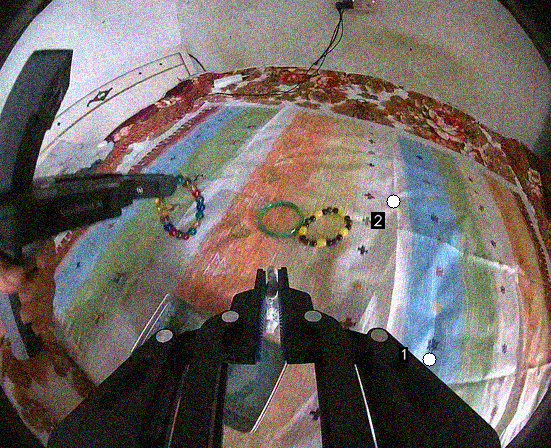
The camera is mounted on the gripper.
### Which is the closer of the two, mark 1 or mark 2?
mark 1

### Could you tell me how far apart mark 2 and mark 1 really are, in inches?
11.0

